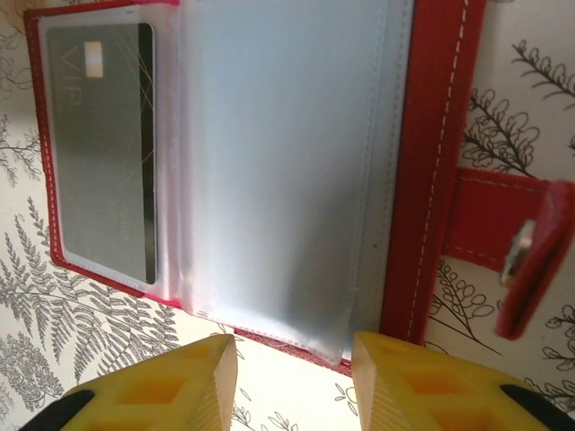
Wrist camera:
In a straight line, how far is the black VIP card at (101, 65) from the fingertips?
Approx. 11.0 centimetres.
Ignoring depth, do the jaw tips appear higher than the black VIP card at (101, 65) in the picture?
No.
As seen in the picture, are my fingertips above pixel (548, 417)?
Yes.
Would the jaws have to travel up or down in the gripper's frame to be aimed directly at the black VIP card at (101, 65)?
Up.
